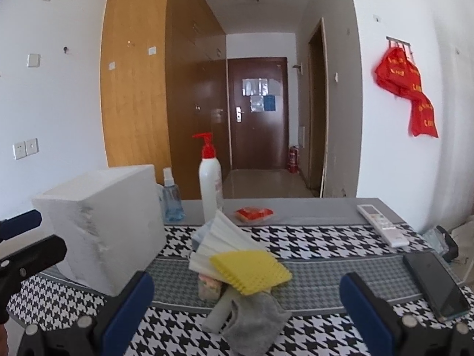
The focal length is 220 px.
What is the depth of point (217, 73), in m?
2.698
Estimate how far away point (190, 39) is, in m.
1.572
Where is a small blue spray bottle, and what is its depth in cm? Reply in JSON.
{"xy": [170, 198], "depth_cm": 49.9}
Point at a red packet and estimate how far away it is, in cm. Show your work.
Position in the image: (254, 213)
Opposite edges: (234, 214), (272, 214)
Apparent size = 272 − 234 = 38 px
True size ≈ 8.7 cm
Depth = focal length × true size ÷ apparent size = 220 × 8.7 ÷ 38 = 50.4 cm
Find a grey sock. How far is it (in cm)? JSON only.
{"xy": [254, 326], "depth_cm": 21.1}
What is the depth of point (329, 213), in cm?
52.9
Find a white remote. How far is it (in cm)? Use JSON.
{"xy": [383, 224], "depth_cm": 41.6}
